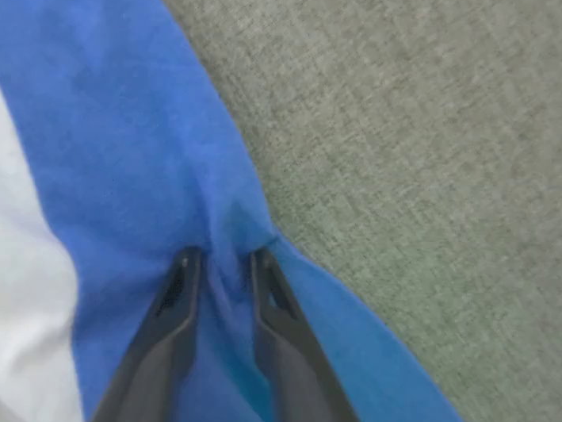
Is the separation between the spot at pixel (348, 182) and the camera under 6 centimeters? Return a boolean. False
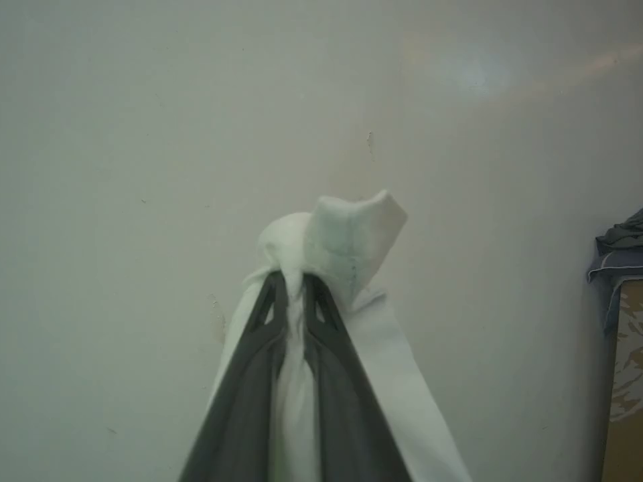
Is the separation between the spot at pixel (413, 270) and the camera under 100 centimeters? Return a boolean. True
